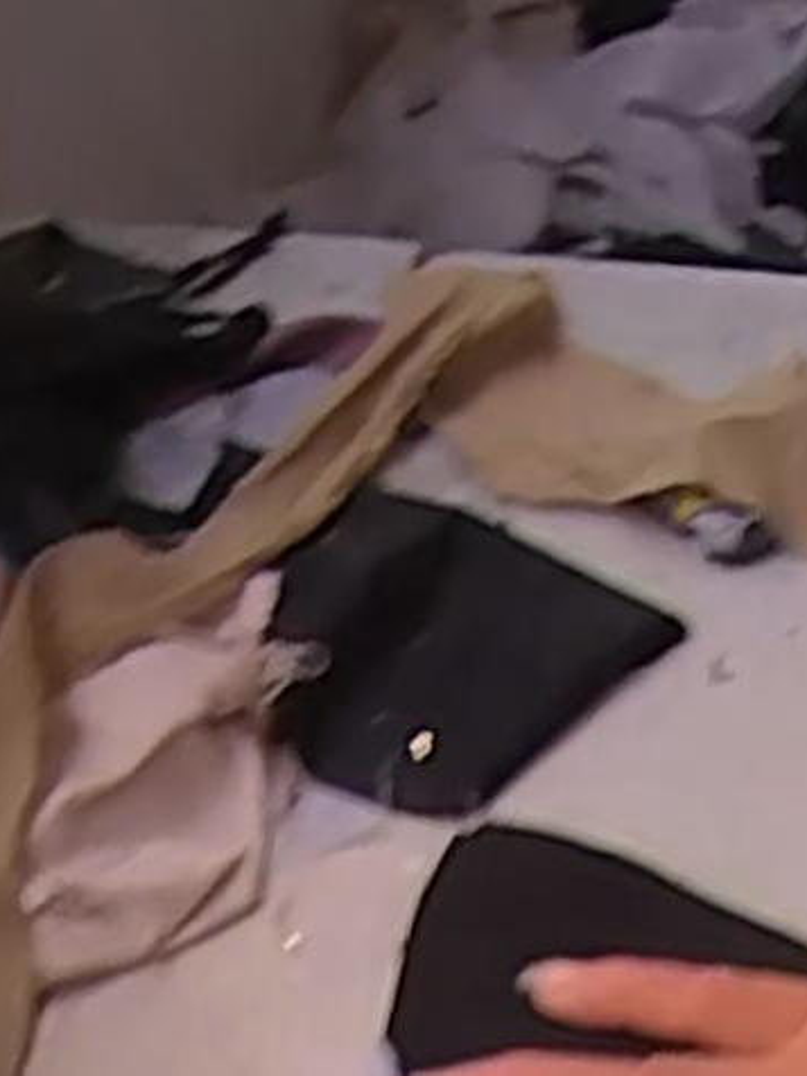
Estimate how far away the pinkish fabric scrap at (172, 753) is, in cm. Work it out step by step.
Edge pixels: (258, 573), (156, 957)
True size ≈ 11.4 cm
Size in the image = sqrt((258 - 156)^2 + (957 - 573)^2) = 397 px
Focal length ≈ 1710 px
Depth = focal length * true size / size in the image = 1710 * 11.4 / 397 = 49.1 cm
